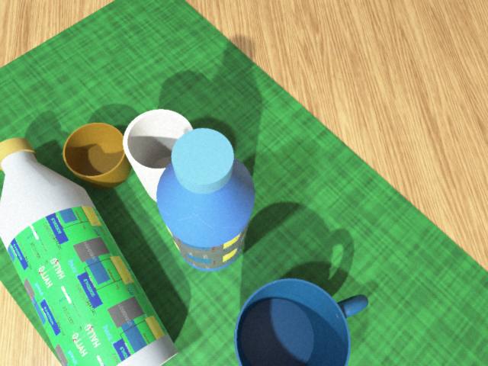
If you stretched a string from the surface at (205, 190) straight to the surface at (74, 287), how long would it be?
13.7 cm.
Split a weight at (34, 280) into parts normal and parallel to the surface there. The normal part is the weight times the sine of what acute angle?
54 degrees.
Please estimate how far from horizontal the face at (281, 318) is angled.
0 degrees.
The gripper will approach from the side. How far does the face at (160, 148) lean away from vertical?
1 degree.
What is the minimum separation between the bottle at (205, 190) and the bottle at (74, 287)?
3.9 cm.
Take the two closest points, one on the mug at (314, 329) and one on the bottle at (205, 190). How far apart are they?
3.3 cm.
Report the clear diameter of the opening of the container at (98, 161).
5.0 cm.
